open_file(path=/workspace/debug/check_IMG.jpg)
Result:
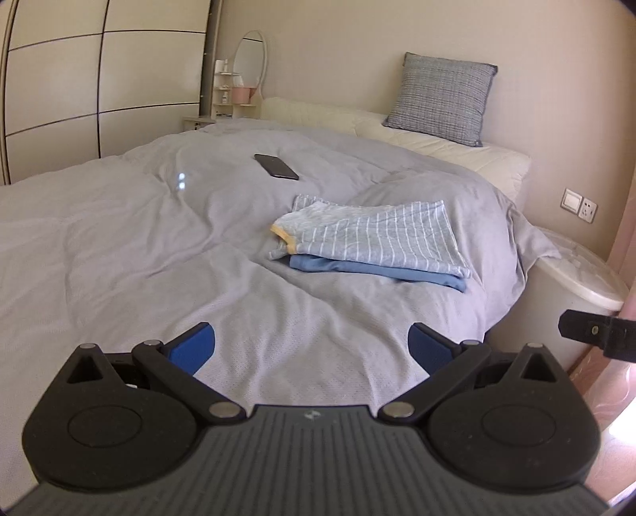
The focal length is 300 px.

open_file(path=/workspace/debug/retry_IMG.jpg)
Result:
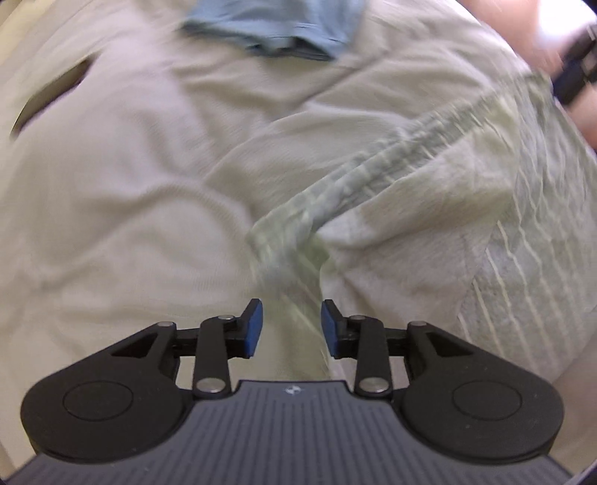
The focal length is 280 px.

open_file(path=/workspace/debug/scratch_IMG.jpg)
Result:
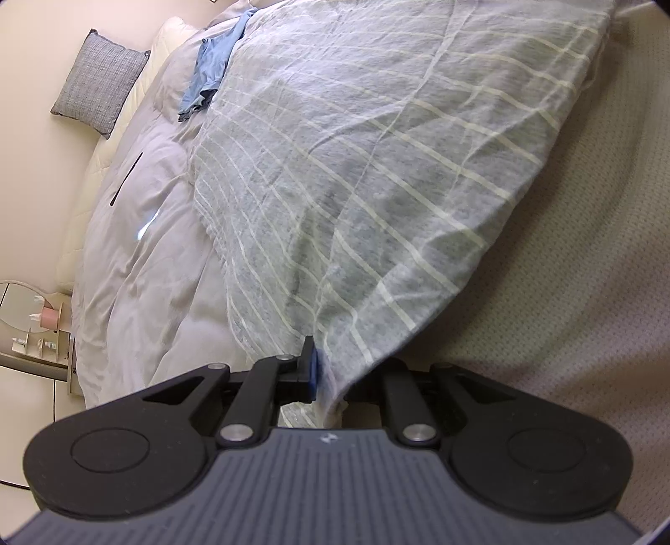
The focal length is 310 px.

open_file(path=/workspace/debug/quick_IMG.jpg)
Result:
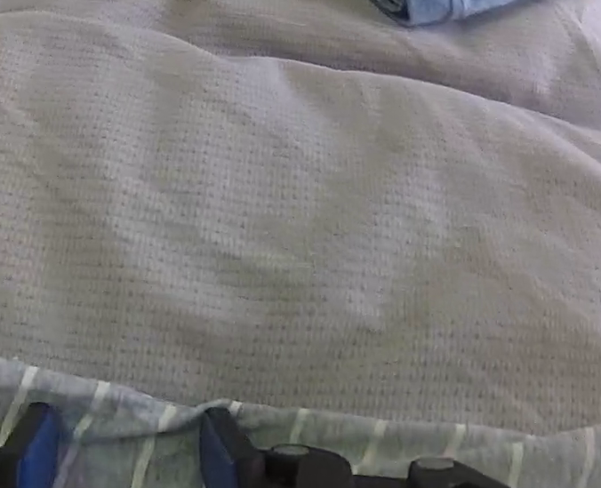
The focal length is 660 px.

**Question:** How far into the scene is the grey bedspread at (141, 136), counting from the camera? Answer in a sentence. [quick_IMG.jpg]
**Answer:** The image puts the grey bedspread at (141, 136) at a depth of 17.5 cm.

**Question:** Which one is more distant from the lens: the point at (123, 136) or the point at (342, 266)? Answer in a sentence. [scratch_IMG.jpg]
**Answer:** Of the pair the point at (123, 136) and the point at (342, 266), the one farther out is the point at (123, 136).

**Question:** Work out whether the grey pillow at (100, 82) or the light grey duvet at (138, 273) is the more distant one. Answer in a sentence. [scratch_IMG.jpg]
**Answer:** Of the grey pillow at (100, 82) and the light grey duvet at (138, 273), the more remote from the camera is the grey pillow.

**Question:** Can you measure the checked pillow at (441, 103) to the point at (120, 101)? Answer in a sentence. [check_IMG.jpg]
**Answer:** The straight-line distance between the checked pillow at (441, 103) and the point at (120, 101) is 209.9 cm.

